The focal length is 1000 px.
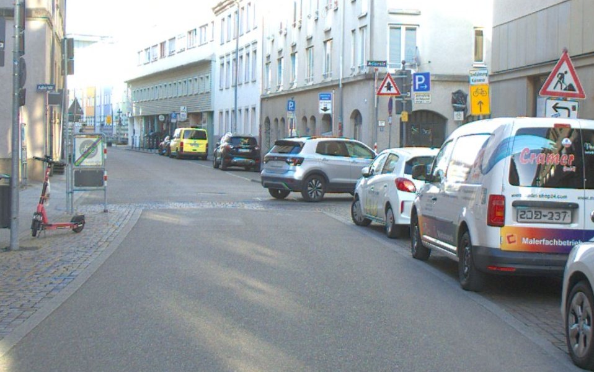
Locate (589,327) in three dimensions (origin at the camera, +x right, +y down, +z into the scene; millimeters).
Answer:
(2062, 944, 7110)

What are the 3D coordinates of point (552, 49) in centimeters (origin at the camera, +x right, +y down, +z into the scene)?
(478, -243, 1865)

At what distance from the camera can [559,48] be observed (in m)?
18.2

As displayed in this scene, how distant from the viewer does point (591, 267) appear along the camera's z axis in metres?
7.10

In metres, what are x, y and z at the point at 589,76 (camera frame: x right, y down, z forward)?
(4.94, -1.77, 16.84)

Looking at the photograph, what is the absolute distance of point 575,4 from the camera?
17.5m

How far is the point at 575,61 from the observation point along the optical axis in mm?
16452

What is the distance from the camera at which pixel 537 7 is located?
1943 centimetres

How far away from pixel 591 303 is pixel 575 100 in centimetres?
979

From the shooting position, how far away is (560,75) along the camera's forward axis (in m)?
16.5

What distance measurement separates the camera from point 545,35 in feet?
62.4

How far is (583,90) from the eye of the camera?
1683 cm

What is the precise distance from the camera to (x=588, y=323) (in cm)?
716
